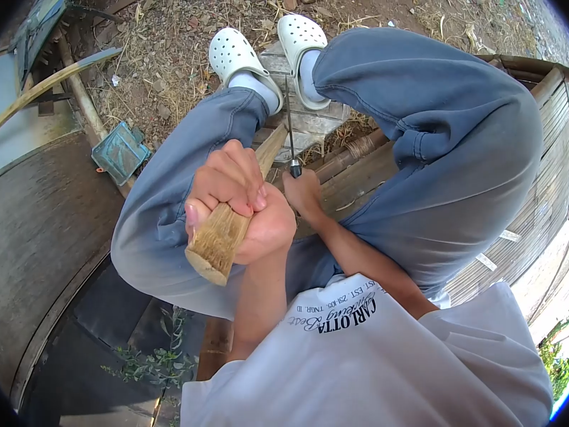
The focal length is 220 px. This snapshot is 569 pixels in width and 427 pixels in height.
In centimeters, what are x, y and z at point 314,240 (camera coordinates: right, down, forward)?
(5.4, 4.8, 39.1)

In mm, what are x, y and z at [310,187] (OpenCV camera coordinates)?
(48, -49, 406)

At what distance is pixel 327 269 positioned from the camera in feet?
1.230

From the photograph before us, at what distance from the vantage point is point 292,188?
409mm

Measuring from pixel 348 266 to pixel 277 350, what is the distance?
0.547 ft

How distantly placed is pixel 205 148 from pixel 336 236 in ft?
0.873

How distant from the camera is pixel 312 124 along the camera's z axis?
0.530 meters

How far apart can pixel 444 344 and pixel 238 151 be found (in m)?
0.237

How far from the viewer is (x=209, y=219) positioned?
113 mm

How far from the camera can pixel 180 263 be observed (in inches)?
10.78

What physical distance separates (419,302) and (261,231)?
237 millimetres

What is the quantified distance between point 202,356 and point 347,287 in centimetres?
38.8

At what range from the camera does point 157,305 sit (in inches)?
35.61

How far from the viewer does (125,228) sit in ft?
0.804

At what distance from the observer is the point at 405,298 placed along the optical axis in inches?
9.54

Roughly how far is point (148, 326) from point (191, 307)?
0.807 m

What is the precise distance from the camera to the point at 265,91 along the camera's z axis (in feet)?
1.470

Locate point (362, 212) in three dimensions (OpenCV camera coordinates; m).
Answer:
(0.120, -0.001, 0.321)
